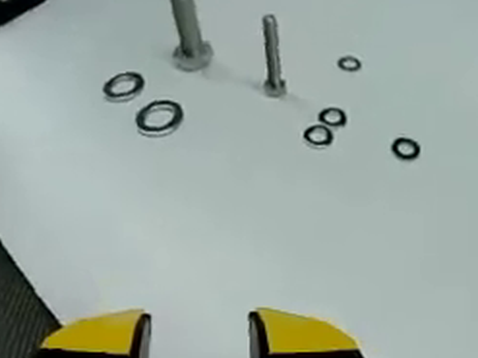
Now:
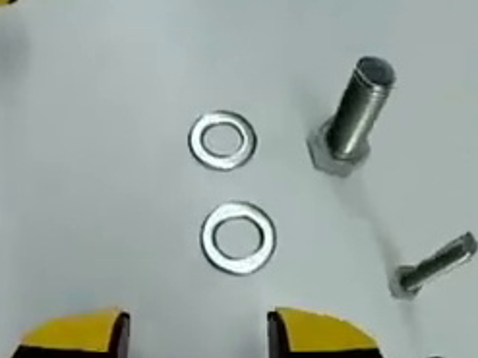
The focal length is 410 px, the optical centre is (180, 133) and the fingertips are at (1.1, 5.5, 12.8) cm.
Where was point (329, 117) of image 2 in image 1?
[181, 50]
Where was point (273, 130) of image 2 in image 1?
[150, 70]
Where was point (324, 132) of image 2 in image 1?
[179, 52]
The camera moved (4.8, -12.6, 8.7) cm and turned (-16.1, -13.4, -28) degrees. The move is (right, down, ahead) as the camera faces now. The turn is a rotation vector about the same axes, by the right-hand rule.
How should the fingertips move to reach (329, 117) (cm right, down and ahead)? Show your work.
Same point in image 1: (181, 50)
Lens distortion: small
With the camera's turn undone = (181, 50) rotated by (16.1, 13.4, 28) degrees = (357, -45)
Parallax in y = -45 - 117 = -162 px
Pixels from centre = -45 - 133 = -178 px
Depth = (focal length * move down - pixels from centre * move ahead) / parallax = (410 * (-12.6) - (-178) * 8.7) / (-162) = (-5166 - (-1548.6)) / (-162) = -3617.4 / (-162) = 22.3 cm
Right of the camera ≈ 8.5 cm
Down from the camera ≈ -1.0 cm
From the fingertips = (right, down, depth) - fingertips = (8.5, -1.0, 22.3) - (1.1, 5.5, 12.8) = (7.4, -6.5, 9.5) cm
Between the fingers? no
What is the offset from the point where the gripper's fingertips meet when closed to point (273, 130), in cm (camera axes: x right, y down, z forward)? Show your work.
Same point in image 1: (150, 70)
Lens distortion: small
With the camera's turn undone = (150, 70) rotated by (16.1, 13.4, 28) degrees = (312, -38)
Parallax in y = -38 - 130 = -168 px
Pixels from centre = -38 - 133 = -171 px
Depth = (focal length * move down - pixels from centre * move ahead) / parallax = (410 * (-12.6) - (-171) * 8.7) / (-168) = (-5166 - (-1487.7)) / (-168) = -3678.3 / (-168) = 21.9 cm
Right of the camera = (x - centre x) * depth / focal length = (273 - 180) * 21.9 / 410 = 5.0 cm
Down from the camera = (y - centre y) * depth / focal length = (130 - 133) * 21.9 / 410 = -0.2 cm
From the fingertips = (right, down, depth) - fingertips = (5.0, -0.2, 21.9) - (1.1, 5.5, 12.8) = (3.9, -5.7, 9.1) cm
Between the fingers? no
